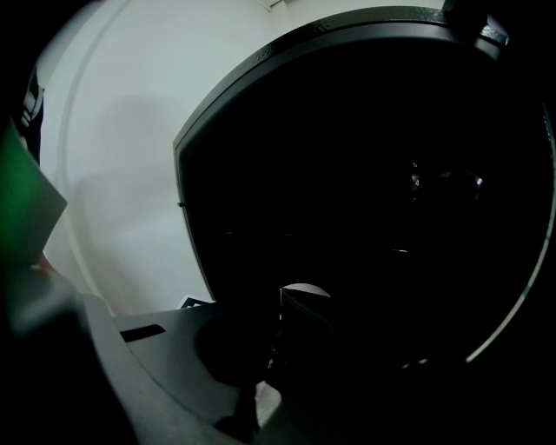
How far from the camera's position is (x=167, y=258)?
32.5cm

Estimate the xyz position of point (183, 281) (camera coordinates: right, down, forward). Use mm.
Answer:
(-329, 202, 370)

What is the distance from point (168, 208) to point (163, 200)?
0.086ft

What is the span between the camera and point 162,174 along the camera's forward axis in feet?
0.952

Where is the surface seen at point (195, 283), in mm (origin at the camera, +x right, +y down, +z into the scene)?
(-306, 224, 406)

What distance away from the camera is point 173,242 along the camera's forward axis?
13.34 inches

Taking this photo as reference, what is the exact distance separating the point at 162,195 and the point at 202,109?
13.06 inches

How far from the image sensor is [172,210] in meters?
0.329

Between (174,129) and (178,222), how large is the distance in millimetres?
285

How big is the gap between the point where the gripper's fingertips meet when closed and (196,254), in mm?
172

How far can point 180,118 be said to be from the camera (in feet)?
0.935

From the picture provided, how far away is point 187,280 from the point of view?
380mm

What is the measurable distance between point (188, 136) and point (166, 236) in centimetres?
33.8

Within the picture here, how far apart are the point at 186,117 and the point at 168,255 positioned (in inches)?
17.21

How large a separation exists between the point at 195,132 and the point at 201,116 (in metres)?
0.020

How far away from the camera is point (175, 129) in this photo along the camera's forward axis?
0.285 m

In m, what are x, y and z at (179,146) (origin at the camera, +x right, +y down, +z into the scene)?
(-0.147, -0.111, 0.149)

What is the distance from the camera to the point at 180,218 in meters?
0.350

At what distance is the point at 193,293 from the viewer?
397 mm
